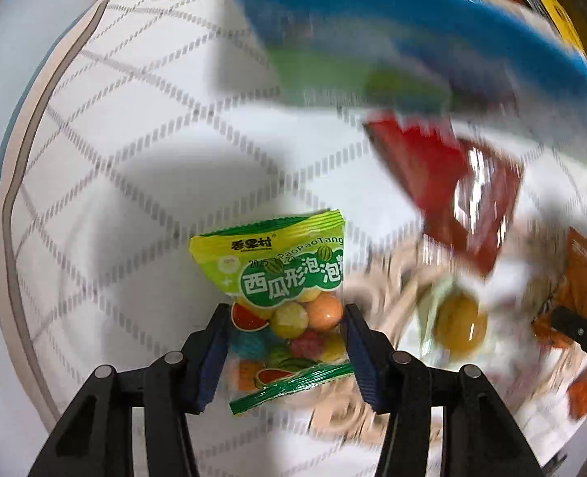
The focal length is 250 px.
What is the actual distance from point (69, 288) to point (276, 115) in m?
0.153

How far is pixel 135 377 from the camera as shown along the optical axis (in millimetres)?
61

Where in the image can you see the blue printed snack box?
[427,47]

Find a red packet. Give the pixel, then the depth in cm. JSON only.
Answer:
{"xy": [427, 170], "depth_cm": 12.4}

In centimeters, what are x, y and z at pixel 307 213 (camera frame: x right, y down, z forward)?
(0.7, -1.2, 11.7)

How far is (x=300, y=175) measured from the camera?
117 millimetres

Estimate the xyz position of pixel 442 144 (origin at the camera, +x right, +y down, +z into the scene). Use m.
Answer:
(0.088, -0.055, 0.124)

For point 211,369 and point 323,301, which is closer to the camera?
point 211,369

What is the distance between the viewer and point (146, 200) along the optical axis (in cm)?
10.9

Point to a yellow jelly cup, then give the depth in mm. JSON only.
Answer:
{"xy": [458, 323], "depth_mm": 120}

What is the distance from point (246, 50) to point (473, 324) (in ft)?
0.686

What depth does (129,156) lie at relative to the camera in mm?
109

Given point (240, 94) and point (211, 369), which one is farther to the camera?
point (240, 94)

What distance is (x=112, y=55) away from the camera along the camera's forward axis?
4.28 inches

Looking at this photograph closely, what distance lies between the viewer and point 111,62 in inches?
4.27

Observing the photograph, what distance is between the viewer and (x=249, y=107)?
0.378 feet

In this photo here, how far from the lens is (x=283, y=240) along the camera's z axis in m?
0.106

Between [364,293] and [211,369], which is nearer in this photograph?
[211,369]

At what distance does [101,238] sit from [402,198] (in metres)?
0.161

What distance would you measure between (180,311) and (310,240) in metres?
0.068
